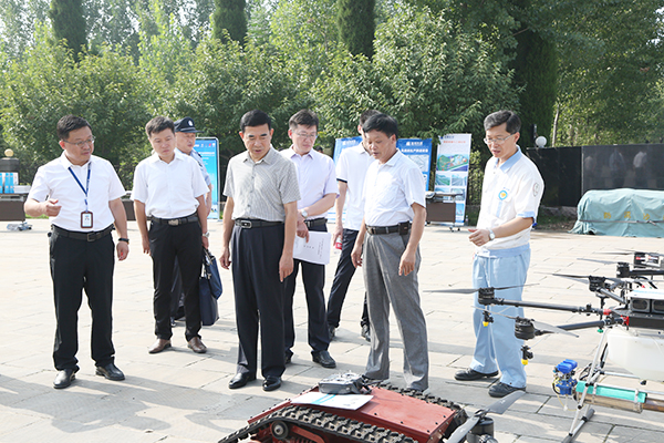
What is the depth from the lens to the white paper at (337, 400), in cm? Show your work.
Opposite edges: (291, 398), (367, 403)
Physical size across the line of sight ≈ 31.9 cm
Apparent size = √((367 − 291)² + (403 − 398)²) = 76 px
Focal length ≈ 600 px
Depth = focal length × physical size ÷ apparent size = 600 × 31.9 ÷ 76 = 251.8 cm
